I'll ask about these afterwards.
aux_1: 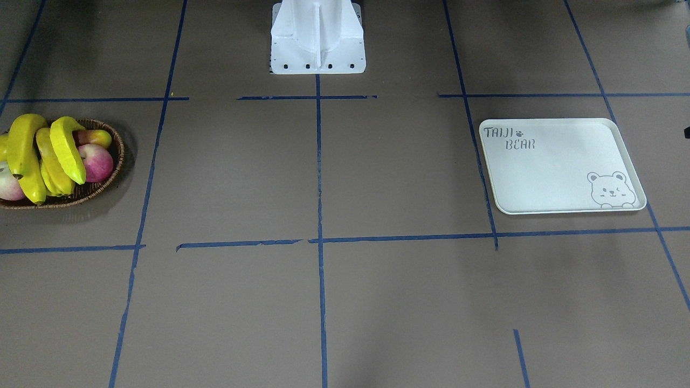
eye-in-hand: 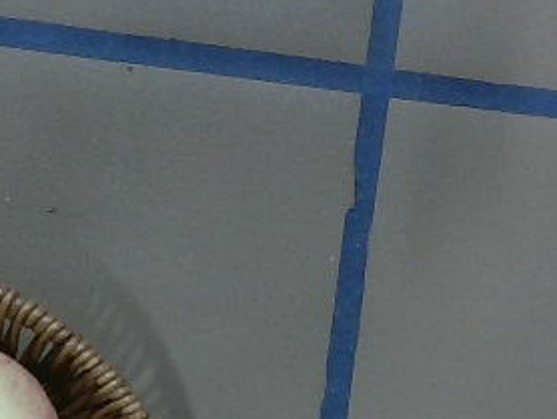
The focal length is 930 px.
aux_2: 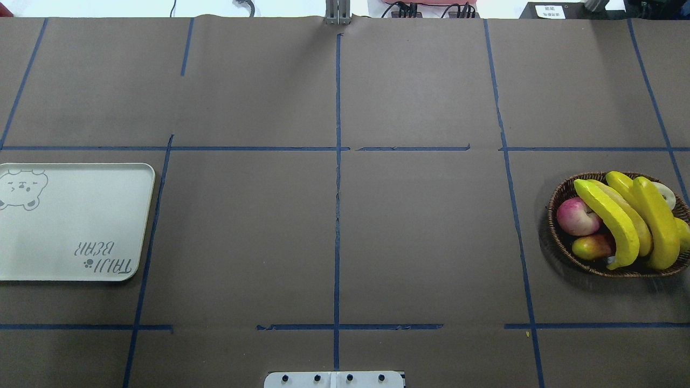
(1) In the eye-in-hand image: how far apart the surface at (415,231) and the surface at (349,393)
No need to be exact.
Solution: 63 mm
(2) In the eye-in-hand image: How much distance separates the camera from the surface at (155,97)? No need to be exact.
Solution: 329 mm
